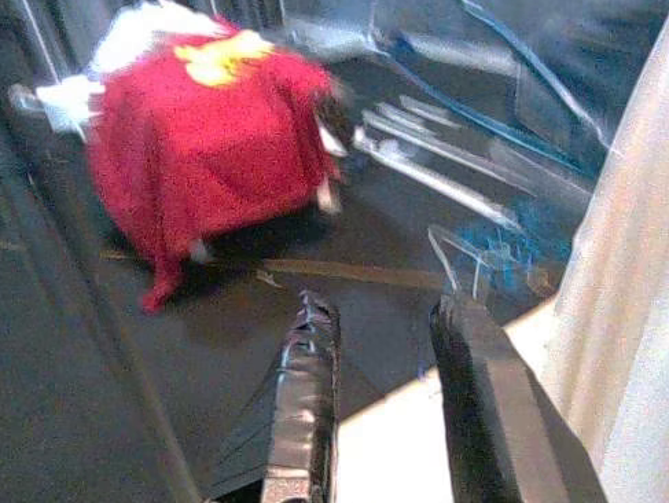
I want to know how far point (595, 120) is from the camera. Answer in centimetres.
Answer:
60.2 cm
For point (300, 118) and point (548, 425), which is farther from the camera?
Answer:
Point (300, 118)
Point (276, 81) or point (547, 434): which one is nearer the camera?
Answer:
Point (547, 434)
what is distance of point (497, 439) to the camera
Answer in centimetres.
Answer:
6.7 cm
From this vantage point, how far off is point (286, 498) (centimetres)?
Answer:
6.2 cm
